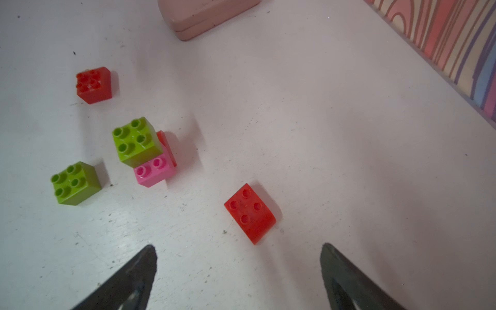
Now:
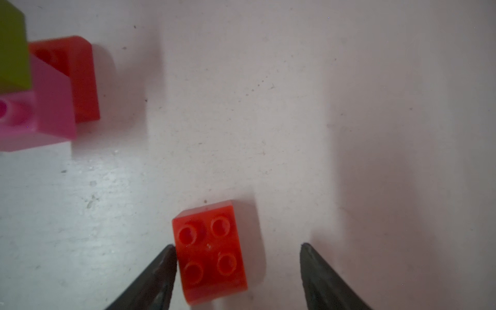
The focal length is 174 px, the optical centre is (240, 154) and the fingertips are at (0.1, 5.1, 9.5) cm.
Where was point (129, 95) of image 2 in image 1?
[188, 149]
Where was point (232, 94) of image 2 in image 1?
[238, 132]
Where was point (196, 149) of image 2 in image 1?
[228, 164]
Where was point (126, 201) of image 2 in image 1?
[200, 201]
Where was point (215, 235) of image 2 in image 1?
[245, 197]
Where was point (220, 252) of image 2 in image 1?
[251, 203]
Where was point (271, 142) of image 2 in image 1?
[265, 147]
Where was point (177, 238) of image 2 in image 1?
[229, 207]
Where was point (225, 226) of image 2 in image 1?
[248, 191]
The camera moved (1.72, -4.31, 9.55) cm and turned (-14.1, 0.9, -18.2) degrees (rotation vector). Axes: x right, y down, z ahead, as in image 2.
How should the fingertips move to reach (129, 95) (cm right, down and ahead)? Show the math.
Same point in image 1: (188, 149)
Lens distortion: small
Corrected for the turn = (188, 149) rotated by (14.1, -0.9, 18.2) degrees = (194, 88)
Shift in x = 194 − 129 = 65 px
Pixels from centre = 194 − 240 = -46 px
Depth = (focal length × move right − pixels from centre × move ahead) ÷ shift = (174 × 1.72 − (-46) × 9.55) ÷ 65 = (299.28 − (-439.3)) ÷ 65 = 738.58 ÷ 65 = 11.4 cm
Right of the camera ≈ -7.3 cm
Down from the camera ≈ -3.6 cm
Offset = (right, down, depth) − fingertips = (-7.3, -3.6, 11.4) − (0.1, 5.1, 9.5) = (-7.4, -8.7, 1.9) cm
Between the fingers? no
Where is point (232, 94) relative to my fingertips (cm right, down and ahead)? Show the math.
Same point in image 1: (238, 132)
Lens distortion: small
Corrected for the turn = (238, 132) rotated by (14.1, -0.9, 18.2) degrees = (250, 87)
Shift in x = 250 − 232 = 18 px
Pixels from centre = 250 − 240 = 10 px
Depth = (focal length × move right − pixels from centre × move ahead) ÷ shift = (174 × 1.72 − 10 × 9.55) ÷ 18 = (299.28 − 95.5) ÷ 18 = 203.78 ÷ 18 = 11.3 cm
Right of the camera ≈ -0.5 cm
Down from the camera ≈ -3.6 cm
Offset = (right, down, depth) − fingertips = (-0.5, -3.6, 11.3) − (0.1, 5.1, 9.5) = (-0.6, -8.7, 1.8) cm
Between the fingers? no
